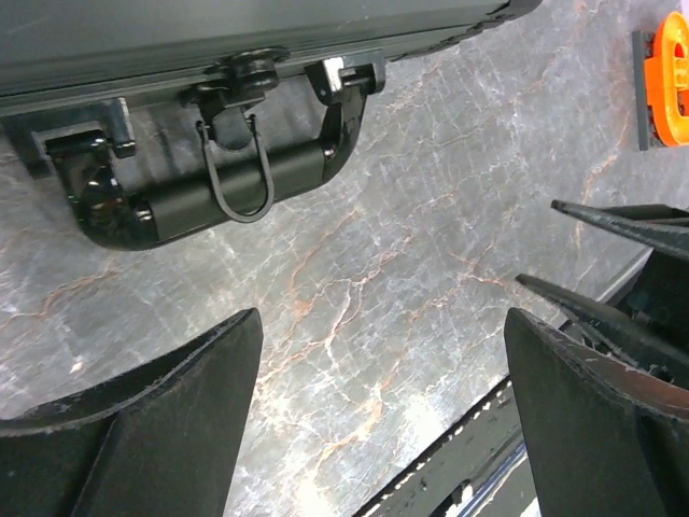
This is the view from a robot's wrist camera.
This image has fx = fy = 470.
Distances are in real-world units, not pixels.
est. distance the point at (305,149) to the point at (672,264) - 0.207 meters
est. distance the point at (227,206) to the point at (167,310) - 0.058 meters
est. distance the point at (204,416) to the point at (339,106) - 0.167 meters
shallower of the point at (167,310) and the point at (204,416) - the point at (204,416)
